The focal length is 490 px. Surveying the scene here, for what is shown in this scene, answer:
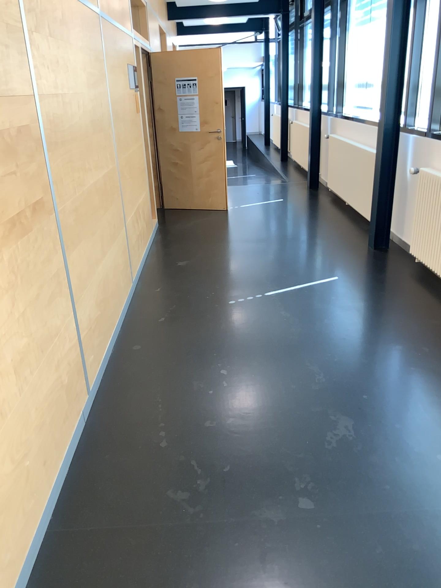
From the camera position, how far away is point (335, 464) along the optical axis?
213cm

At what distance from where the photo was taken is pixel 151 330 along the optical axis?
3.39 metres

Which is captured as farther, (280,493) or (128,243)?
(128,243)

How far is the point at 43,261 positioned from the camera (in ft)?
6.51

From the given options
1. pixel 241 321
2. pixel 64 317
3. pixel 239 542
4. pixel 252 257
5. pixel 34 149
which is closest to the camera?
pixel 239 542

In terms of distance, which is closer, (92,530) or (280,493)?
(92,530)

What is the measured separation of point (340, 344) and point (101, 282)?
155cm

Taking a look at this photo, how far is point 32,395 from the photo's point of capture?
1807 mm

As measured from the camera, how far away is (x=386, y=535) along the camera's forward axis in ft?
5.86

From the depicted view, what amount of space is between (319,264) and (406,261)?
0.80 meters

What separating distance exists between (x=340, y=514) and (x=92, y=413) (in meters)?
1.32

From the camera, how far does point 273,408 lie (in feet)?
8.28

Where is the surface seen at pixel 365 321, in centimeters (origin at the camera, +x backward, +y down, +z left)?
(-339, 24, -101)

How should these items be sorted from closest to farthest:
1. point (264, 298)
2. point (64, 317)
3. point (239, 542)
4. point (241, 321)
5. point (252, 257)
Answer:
1. point (239, 542)
2. point (64, 317)
3. point (241, 321)
4. point (264, 298)
5. point (252, 257)

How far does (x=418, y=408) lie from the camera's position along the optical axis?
244 cm

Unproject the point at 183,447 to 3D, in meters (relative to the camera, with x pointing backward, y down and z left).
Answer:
(-2.28, 0.75, 0.17)

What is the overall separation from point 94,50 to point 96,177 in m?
0.84

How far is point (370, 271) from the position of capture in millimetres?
4301

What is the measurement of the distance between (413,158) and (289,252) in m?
1.40

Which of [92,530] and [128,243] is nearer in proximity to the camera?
[92,530]

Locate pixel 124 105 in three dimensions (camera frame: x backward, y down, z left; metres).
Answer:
(-4.07, -1.52, 0.80)

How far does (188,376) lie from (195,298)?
1.14 meters

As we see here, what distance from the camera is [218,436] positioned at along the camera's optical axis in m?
2.35
